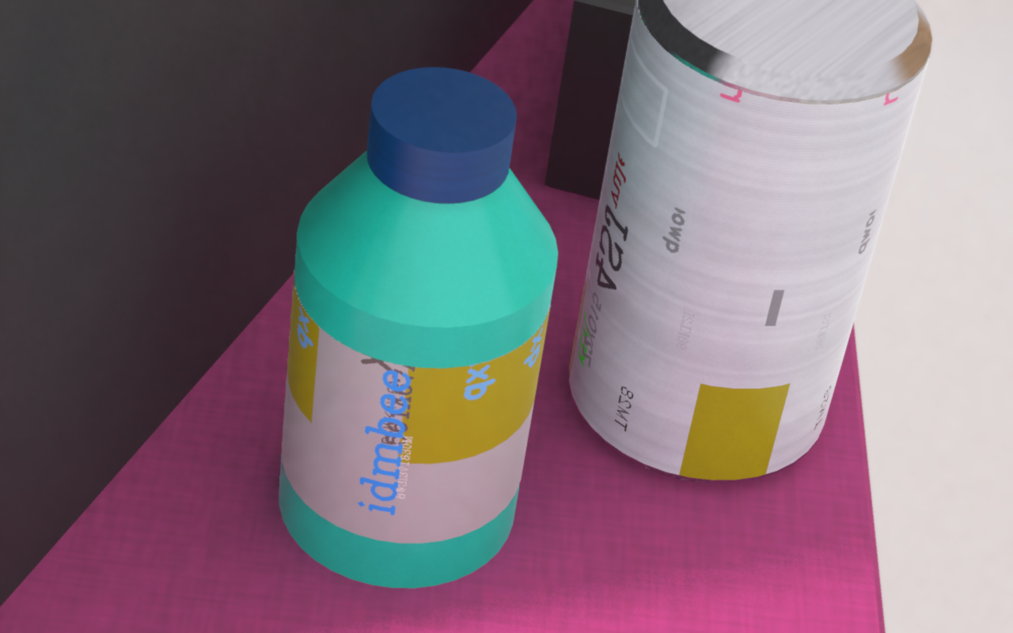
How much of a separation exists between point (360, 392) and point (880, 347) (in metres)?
1.517

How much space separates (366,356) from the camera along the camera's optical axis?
0.467 m

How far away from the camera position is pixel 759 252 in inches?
19.50

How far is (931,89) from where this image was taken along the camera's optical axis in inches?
89.37

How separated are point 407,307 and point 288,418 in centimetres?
5.9

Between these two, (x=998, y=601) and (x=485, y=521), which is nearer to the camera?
(x=485, y=521)

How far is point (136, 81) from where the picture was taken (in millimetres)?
461

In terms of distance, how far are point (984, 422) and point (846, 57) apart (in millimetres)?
1458

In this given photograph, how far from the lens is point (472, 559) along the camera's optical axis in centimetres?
51.2

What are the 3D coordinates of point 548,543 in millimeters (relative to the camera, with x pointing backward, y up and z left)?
(-526, -54, -10)

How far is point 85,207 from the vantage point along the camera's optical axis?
18.11 inches

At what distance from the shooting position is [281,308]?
0.579 m

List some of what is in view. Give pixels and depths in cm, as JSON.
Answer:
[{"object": "can", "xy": [740, 225], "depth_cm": 49.1}]

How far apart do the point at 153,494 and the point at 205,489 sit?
0.012 meters

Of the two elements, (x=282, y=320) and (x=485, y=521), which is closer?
(x=485, y=521)

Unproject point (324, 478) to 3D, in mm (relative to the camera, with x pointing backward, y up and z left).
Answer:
(-495, -36, 41)

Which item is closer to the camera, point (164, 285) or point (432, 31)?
point (164, 285)

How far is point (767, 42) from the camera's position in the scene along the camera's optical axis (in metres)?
0.476
